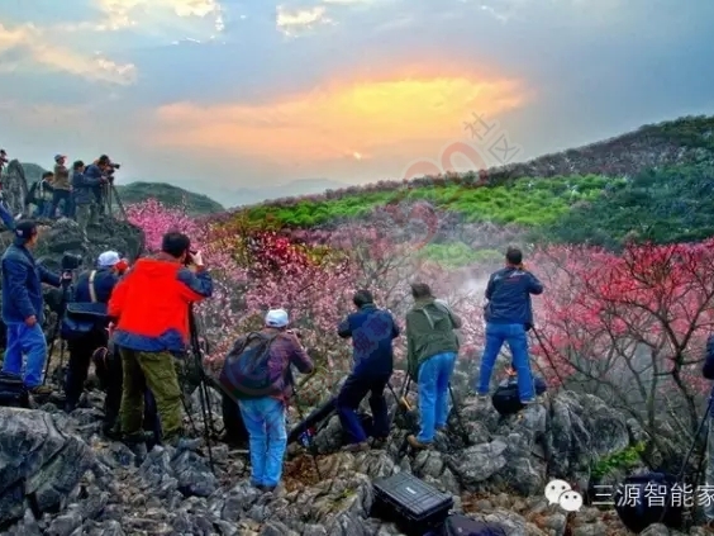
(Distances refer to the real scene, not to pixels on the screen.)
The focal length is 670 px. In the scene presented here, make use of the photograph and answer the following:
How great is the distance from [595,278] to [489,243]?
431 inches

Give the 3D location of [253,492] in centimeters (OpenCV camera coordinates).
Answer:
(-113, 246, 736)

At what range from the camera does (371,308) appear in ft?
27.7

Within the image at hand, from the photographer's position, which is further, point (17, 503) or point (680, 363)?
point (680, 363)

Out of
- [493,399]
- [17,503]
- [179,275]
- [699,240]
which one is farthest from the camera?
[699,240]

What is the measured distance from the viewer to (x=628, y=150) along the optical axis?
41.5 meters

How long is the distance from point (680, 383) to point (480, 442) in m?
3.55

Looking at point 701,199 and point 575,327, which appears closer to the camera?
point 575,327

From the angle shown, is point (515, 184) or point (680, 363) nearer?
point (680, 363)

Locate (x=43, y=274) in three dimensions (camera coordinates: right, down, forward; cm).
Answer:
(-430, 9, 926)

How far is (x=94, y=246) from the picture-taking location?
670 inches

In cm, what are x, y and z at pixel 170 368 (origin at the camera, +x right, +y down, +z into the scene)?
(-214, 115, 770)

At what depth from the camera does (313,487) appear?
7.81 metres

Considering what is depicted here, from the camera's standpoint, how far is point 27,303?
28.6ft

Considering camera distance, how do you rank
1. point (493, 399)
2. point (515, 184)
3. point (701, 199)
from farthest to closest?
1. point (515, 184)
2. point (701, 199)
3. point (493, 399)

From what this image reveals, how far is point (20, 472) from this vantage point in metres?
6.34

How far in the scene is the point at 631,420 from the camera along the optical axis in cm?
1282

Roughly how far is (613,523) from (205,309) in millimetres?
11689

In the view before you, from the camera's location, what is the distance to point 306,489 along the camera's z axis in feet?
25.3

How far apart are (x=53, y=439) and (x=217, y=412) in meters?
3.85

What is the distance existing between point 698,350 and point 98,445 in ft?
37.3

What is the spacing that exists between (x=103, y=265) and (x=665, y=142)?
40.6m

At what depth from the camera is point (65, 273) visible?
9.27m
